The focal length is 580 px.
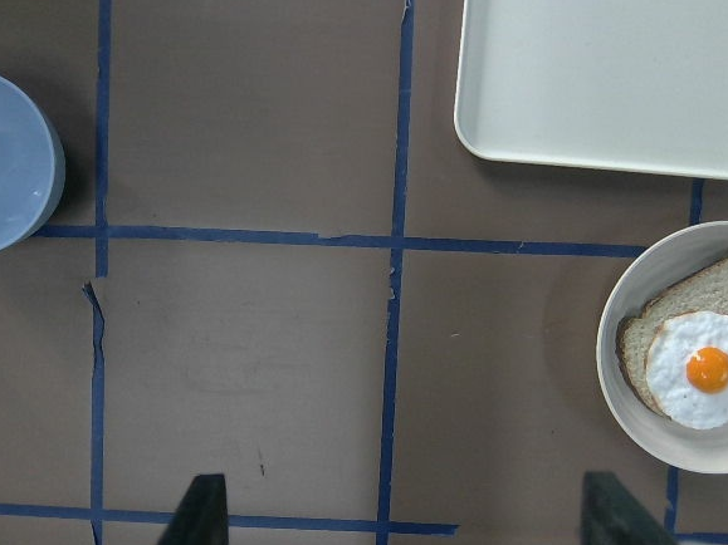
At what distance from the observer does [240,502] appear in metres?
0.488

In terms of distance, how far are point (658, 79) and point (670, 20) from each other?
0.047 metres

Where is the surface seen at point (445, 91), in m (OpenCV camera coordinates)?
(0.066, -0.146, 0.470)

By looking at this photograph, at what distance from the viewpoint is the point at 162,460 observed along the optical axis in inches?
19.13

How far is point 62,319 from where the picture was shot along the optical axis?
47.9cm

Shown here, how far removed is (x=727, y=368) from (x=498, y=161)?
239 mm

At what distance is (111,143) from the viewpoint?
1.545 ft

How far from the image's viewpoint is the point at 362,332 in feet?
1.578

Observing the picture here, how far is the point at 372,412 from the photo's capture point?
485 mm

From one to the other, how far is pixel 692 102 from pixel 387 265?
0.278 metres

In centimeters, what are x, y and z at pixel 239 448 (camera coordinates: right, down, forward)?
(-10.4, 14.8, 48.6)

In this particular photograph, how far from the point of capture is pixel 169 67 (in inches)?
18.42

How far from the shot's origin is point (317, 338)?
1.579 ft

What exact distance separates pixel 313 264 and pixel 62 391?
236mm

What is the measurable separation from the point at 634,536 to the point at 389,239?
36.9 centimetres

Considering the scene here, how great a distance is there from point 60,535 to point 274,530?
0.599ft

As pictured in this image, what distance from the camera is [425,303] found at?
1.575ft

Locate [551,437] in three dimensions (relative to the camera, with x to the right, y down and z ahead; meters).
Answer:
(0.156, 0.138, 0.487)
